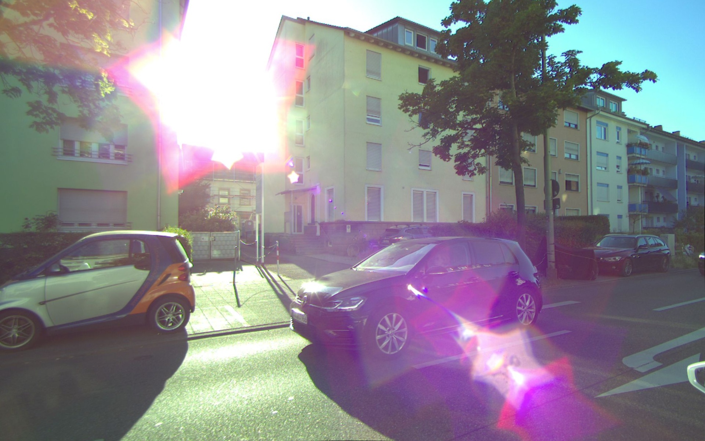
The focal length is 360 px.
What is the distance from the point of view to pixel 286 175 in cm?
2512

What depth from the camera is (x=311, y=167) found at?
24.3 metres

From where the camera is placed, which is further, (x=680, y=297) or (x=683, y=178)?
(x=683, y=178)

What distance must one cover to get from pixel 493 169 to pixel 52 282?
88.6ft

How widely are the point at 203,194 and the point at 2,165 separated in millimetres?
26791

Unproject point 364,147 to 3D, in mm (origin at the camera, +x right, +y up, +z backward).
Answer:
(518, 4343, -21503)

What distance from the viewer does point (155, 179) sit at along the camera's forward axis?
15.6 meters

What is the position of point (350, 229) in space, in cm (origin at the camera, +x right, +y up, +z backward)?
(-25, -32, -2086)

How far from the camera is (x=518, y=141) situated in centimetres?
1212

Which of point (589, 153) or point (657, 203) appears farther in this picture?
point (657, 203)

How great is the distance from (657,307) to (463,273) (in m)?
5.05

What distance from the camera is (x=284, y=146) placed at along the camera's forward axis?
82.3ft

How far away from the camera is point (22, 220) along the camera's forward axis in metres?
11.0

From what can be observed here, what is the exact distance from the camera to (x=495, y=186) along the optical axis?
27304mm

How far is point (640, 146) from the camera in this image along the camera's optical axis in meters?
38.2

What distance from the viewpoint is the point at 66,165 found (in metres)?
14.1

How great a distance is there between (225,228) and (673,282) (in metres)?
18.6

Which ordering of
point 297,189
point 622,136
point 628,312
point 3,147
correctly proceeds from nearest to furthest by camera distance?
point 628,312 < point 3,147 < point 297,189 < point 622,136

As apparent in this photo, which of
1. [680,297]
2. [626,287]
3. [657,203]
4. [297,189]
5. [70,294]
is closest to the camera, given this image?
[70,294]

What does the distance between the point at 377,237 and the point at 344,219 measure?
277 cm

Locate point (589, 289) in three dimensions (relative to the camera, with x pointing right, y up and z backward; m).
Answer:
(6.16, -1.66, -9.49)

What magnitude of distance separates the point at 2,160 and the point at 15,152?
1.53 ft

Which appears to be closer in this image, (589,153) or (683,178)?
(589,153)
